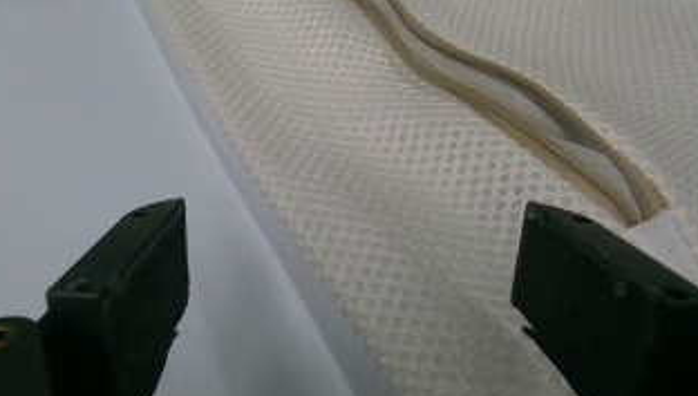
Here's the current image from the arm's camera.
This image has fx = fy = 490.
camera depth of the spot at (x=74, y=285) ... 0.06m
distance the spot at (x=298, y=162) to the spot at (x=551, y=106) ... 0.08m
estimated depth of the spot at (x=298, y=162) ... 0.15m
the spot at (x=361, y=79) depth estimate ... 0.17m
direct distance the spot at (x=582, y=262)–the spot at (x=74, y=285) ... 0.07m
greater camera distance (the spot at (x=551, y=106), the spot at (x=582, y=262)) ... the spot at (x=551, y=106)
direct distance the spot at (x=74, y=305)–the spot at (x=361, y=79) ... 0.13m
